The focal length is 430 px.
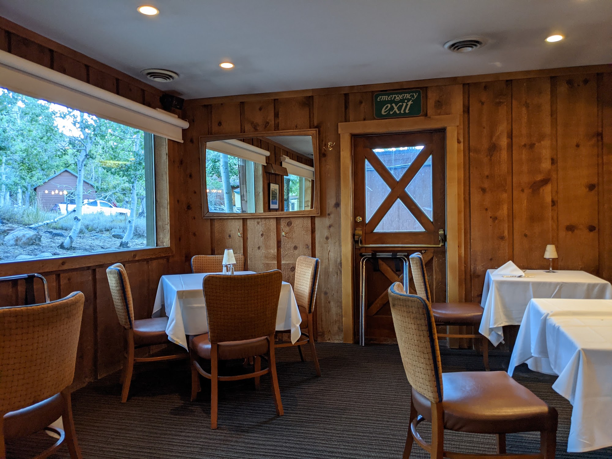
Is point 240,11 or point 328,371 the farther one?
point 328,371

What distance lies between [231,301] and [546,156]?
3170 millimetres

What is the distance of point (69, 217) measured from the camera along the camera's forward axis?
3.32 meters

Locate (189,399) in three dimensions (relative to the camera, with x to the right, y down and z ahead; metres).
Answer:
(-0.81, 1.18, 2.95)

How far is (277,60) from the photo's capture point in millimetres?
3547

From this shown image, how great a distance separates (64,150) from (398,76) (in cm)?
293

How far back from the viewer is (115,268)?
2.88m

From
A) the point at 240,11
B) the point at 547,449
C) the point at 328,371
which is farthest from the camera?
the point at 328,371

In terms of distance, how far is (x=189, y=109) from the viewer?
4617mm

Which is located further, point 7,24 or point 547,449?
point 7,24

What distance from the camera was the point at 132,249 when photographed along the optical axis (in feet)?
12.8

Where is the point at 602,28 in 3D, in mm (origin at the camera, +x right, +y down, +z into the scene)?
(2087, -1414, 3008)

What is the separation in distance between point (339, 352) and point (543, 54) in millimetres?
3082

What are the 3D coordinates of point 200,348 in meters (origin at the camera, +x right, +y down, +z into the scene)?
(-0.65, 0.74, 2.63)

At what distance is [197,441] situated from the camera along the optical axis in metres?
2.39

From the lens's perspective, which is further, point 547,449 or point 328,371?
point 328,371

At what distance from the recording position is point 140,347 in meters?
3.29

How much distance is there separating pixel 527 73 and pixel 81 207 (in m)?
4.03

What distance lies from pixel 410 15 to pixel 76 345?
107 inches

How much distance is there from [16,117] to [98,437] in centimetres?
214

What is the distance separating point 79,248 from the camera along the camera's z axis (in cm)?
338

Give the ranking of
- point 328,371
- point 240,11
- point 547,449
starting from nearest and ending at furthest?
point 547,449 → point 240,11 → point 328,371

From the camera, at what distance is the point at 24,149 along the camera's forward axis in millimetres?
2965
